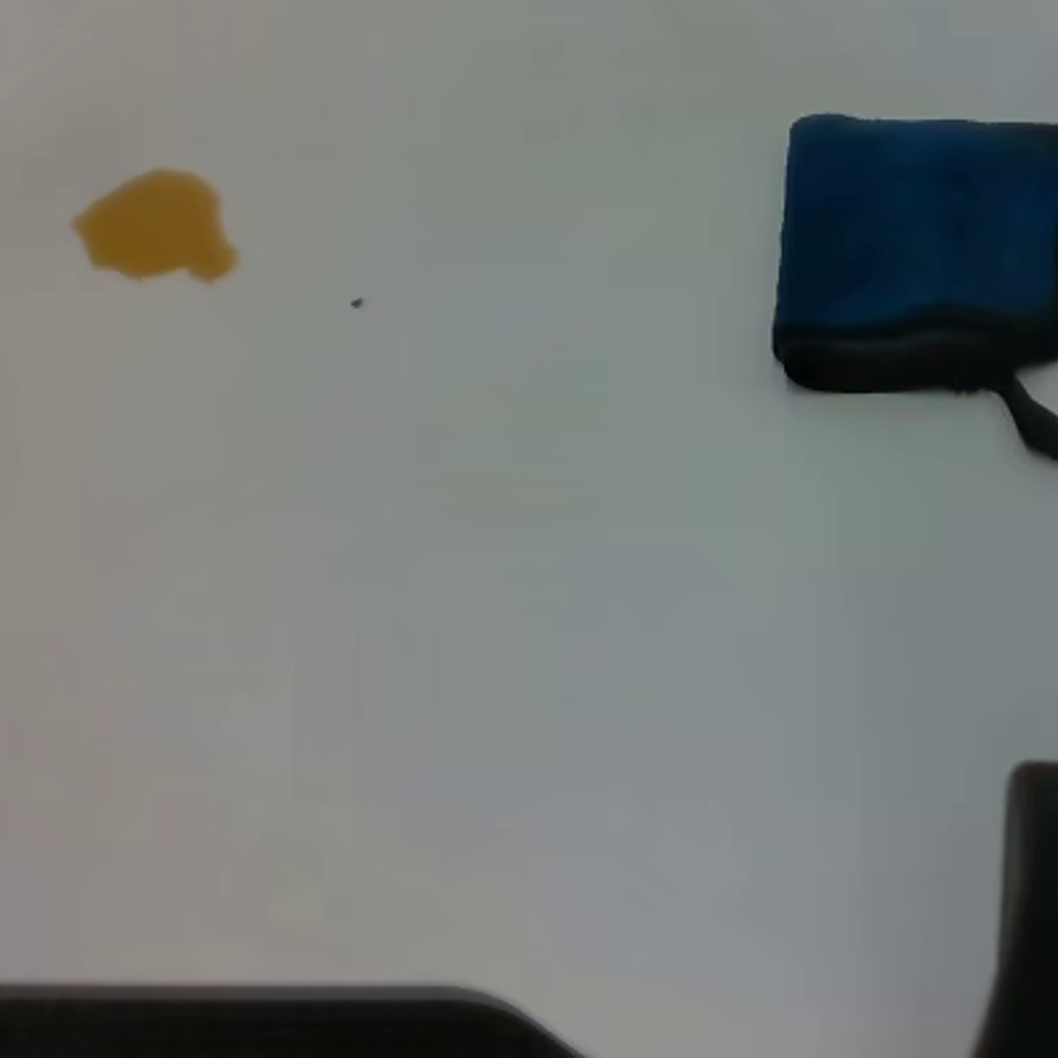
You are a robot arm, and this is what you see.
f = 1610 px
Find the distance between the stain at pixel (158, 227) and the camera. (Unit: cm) 61.6 centimeters
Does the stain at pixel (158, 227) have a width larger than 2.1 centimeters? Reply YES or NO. YES
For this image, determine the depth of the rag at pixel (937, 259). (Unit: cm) 56.5 centimeters
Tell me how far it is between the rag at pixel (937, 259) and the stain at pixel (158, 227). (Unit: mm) 295 millimeters
